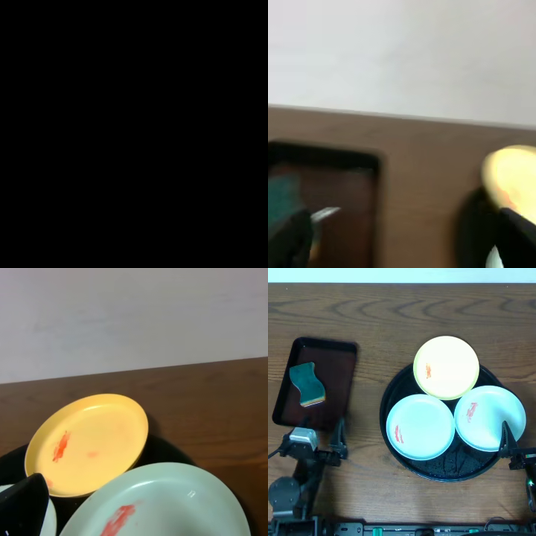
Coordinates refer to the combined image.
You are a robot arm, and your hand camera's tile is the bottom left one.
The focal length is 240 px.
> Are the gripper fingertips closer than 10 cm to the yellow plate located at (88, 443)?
no
